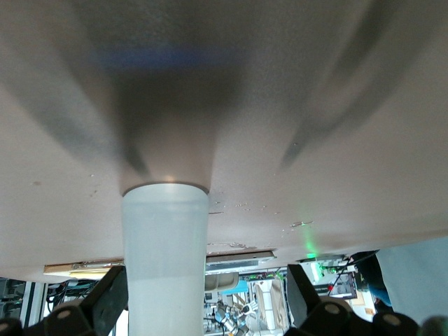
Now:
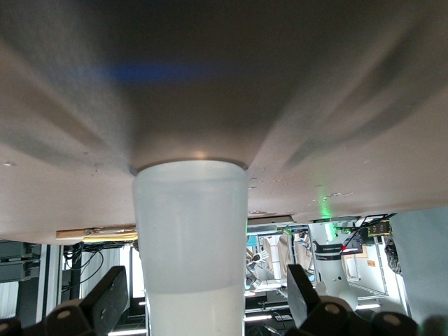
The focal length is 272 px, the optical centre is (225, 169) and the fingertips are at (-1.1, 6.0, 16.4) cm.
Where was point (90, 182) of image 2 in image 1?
[88, 203]
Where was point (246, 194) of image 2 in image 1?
[208, 215]
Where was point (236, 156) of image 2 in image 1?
[199, 180]
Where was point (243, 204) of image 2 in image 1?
[206, 223]
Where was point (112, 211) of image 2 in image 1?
[102, 238]
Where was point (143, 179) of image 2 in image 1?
[128, 199]
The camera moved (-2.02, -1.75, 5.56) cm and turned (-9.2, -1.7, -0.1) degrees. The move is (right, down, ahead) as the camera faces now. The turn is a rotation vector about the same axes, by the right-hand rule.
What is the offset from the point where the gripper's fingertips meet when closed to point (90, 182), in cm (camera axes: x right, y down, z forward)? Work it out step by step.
In image 1: (88, 203)
Lens distortion: small
With the camera's turn undone = (88, 203) rotated by (9.2, 1.7, 0.1) degrees = (99, 159)
Disparity in y = 159 − 182 = -23 px
Pixels from centre = 159 − 169 = -10 px
Depth = (focal length × move down − pixels from centre × move ahead) / disparity = (272 × (-1.75) − (-10) × 5.56) / (-23) = (-476 − (-55.6)) / (-23) = -420.4 / (-23) = 18.3 cm
Right of the camera = (x − centre x) × depth / focal length = (90 − 225) × 18.3 / 272 = -9.1 cm
Down from the camera = (y − centre y) × depth / focal length = (182 − 169) × 18.3 / 272 = 0.9 cm
From the fingertips = (right, down, depth) − fingertips = (-9.1, 0.9, 18.3) − (-1.1, 6.0, 16.4) = (-8.0, -5.1, 1.9) cm
Between the fingers? no
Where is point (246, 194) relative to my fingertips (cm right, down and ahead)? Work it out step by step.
In image 1: (208, 215)
Lens distortion: small
With the camera's turn undone = (208, 215) rotated by (9.2, 1.7, 0.1) degrees = (216, 171)
Disparity in x = 216 − 246 = -30 px
Pixels from centre = 216 − 225 = -9 px
Depth = (focal length × move right − pixels from centre × move ahead) / disparity = (272 × (-2.02) − (-9) × 5.56) / (-30) = (-549.44 − (-50.04)) / (-30) = -499.4 / (-30) = 16.6 cm
Right of the camera = (x − centre x) × depth / focal length = (246 − 225) × 16.6 / 272 = 1.3 cm
Down from the camera = (y − centre y) × depth / focal length = (194 − 169) × 16.6 / 272 = 1.5 cm
From the fingertips = (right, down, depth) − fingertips = (1.3, 1.5, 16.6) − (-1.1, 6.0, 16.4) = (2.4, -4.5, 0.2) cm
Between the fingers? no
